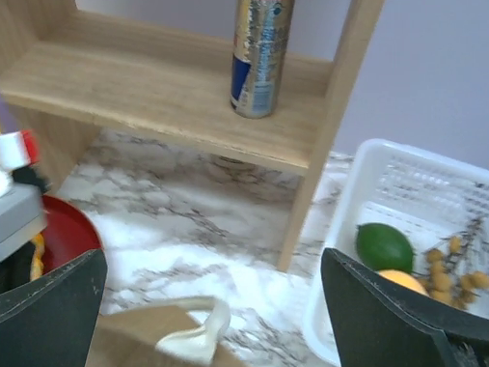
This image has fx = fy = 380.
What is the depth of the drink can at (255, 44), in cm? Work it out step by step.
Actual size ≈ 5.1 cm
Edges: (233, 42), (287, 47)
Apparent size = √((287 − 233)² + (47 − 42)²) = 54 px
Depth = focal length × actual size ÷ apparent size = 380 × 5.1 ÷ 54 = 35.9 cm
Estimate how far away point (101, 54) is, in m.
0.47
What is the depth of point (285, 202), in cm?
61.9
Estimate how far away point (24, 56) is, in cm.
46.4
